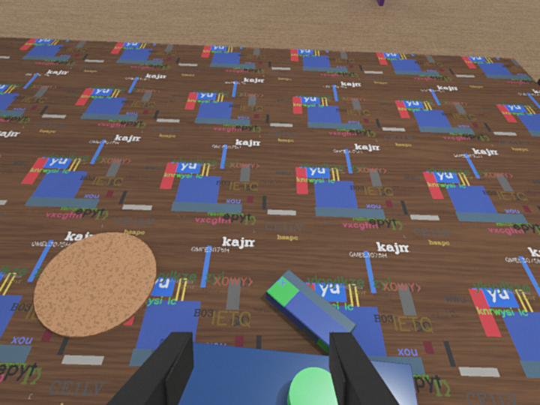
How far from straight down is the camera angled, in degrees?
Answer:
41 deg.
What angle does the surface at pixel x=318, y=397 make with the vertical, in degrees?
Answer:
90 deg.
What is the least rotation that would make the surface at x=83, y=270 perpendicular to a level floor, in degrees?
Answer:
90 deg.
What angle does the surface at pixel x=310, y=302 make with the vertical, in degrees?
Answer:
90 deg.
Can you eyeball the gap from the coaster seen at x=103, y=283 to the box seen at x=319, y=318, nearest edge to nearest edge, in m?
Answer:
0.101 m.
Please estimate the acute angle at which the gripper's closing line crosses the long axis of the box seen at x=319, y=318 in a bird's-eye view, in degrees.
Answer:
42 deg.
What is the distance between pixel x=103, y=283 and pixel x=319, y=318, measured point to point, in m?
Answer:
0.191 m.
